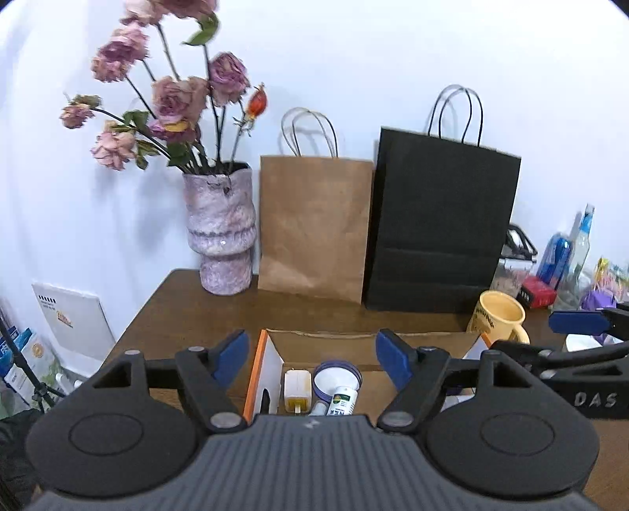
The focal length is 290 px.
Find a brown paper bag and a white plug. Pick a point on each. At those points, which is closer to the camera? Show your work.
Brown paper bag: at (315, 224), depth ≈ 53.3 cm
White plug: at (298, 389), depth ≈ 33.3 cm
Compare the depths: 33.3 < 53.3
Answer: white plug
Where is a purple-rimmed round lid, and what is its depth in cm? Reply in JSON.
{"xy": [337, 377], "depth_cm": 39.1}
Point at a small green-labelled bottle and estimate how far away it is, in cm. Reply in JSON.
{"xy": [343, 399], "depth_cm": 32.1}
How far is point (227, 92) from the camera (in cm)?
32.2
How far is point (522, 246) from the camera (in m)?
0.511
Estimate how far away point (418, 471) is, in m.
0.042
